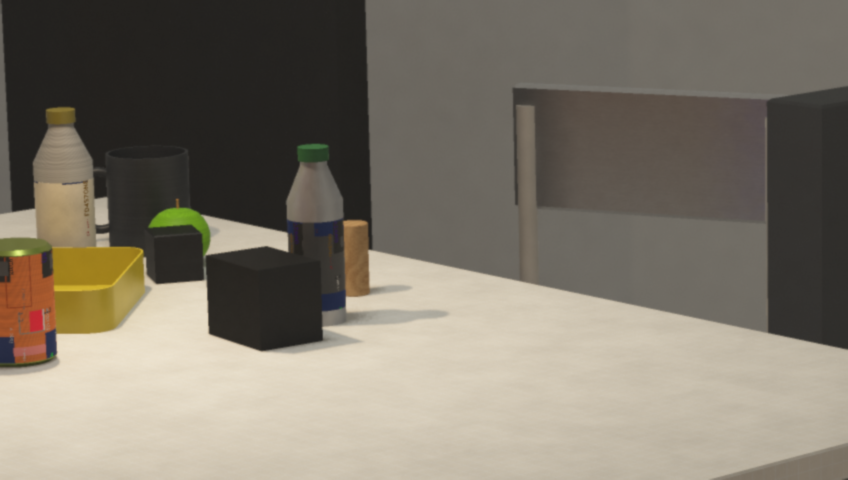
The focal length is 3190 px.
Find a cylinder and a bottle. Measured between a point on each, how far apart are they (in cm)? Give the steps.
Cylinder: pixel (356, 258), depth ≈ 322.0 cm
Bottle: pixel (64, 185), depth ≈ 330.5 cm
Difference across the image ≈ 31.3 cm
Depth difference = 330.5 - 322.0 = 8.5 cm
Distance = √(difference across the image² + depth difference²) = √(31.3² + 8.5²) = 32.4 cm
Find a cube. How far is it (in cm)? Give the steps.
Location: (174, 254)
Edge pixels: (146, 255), (202, 252)
Size in pixels = √((202 - 146)² + (255 - 252)²) = 56 px
True size ≈ 5.8 cm
Distance = focal length · true size / size in pixels = 3190 · 5.8 / 56 = 330.4 cm
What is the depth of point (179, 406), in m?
2.792
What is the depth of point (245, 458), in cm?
261.2
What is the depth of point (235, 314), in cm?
302.5
